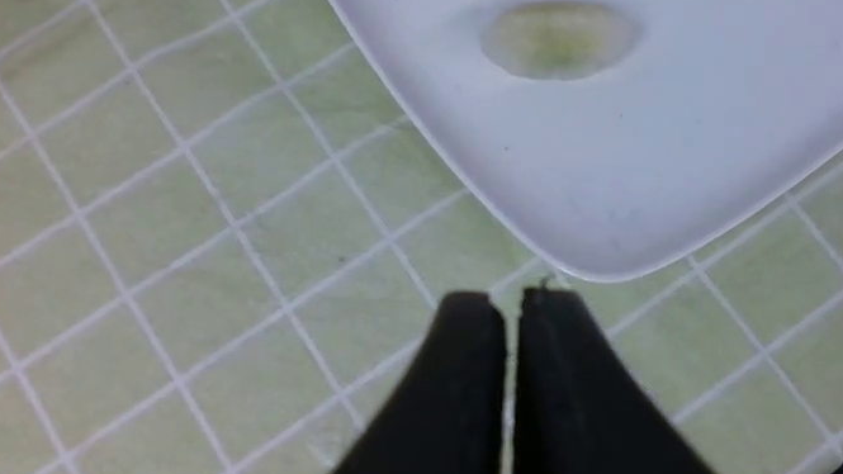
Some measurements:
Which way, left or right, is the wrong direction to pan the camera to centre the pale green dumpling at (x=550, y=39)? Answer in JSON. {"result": "left"}
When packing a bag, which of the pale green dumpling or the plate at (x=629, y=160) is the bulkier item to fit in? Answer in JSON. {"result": "the plate"}
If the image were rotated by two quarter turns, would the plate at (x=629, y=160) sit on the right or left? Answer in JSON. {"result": "left"}
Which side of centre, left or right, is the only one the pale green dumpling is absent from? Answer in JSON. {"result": "left"}
